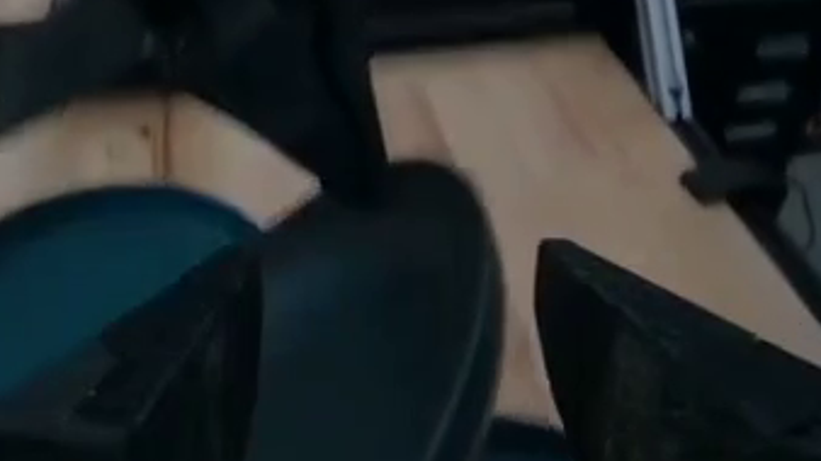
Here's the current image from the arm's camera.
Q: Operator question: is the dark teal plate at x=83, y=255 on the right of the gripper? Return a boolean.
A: false
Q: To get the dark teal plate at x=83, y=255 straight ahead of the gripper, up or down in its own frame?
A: down
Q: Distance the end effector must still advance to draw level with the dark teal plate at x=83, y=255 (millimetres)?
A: 283
